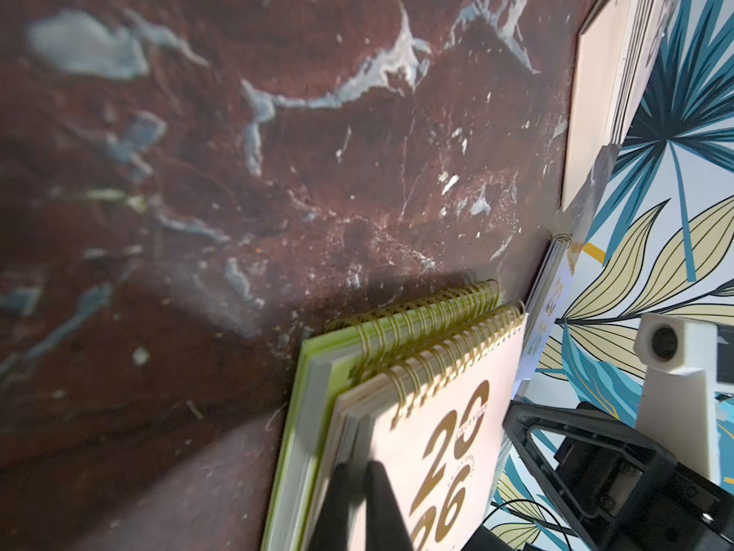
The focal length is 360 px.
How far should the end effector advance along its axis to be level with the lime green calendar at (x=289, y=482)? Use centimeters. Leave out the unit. 0.5
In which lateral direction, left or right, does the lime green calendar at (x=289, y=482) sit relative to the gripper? left
